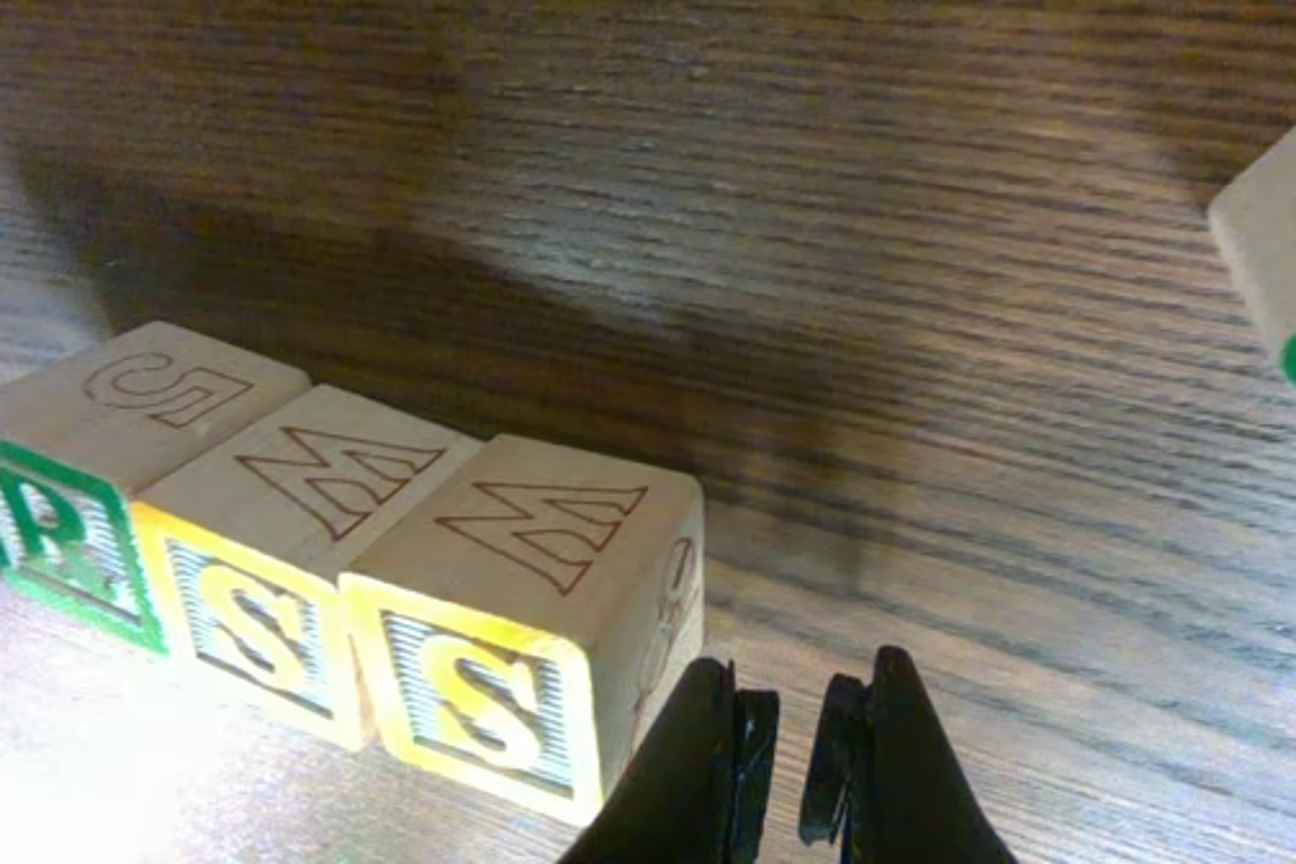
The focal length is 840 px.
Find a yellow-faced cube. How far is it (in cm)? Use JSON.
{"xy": [263, 518], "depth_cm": 9.4}
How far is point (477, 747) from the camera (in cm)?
9.4
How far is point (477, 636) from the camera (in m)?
0.09
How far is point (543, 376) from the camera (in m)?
0.11
